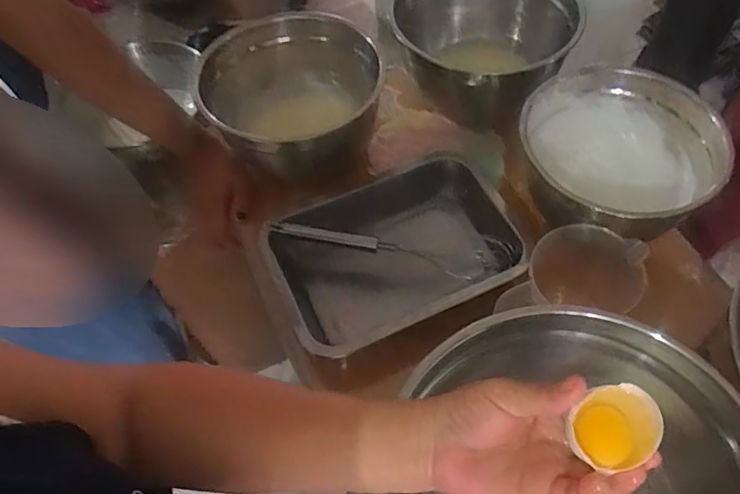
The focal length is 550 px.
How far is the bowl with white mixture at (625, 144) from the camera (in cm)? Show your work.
Edges: (521, 148), (734, 148)
Physical size: about 23.5 cm
Size in the image = 734 - 521 = 213 px
Distance from the camera = focal length * physical size / size in the image = 550 * 23.5 / 213 = 60.7 cm
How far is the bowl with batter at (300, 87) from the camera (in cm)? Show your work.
Edges: (195, 97), (380, 97)
Physical size: about 23.1 cm
Size in the image = 380 - 195 = 185 px
Distance from the camera = focal length * physical size / size in the image = 550 * 23.1 / 185 = 68.7 cm
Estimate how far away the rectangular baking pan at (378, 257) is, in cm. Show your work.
Edges: (276, 296), (502, 201)
Physical size: about 27.8 cm
Size in the image = sqrt((502 - 276)^2 + (296 - 201)^2) = 245 px
Distance from the camera = focal length * physical size / size in the image = 550 * 27.8 / 245 = 62.4 cm
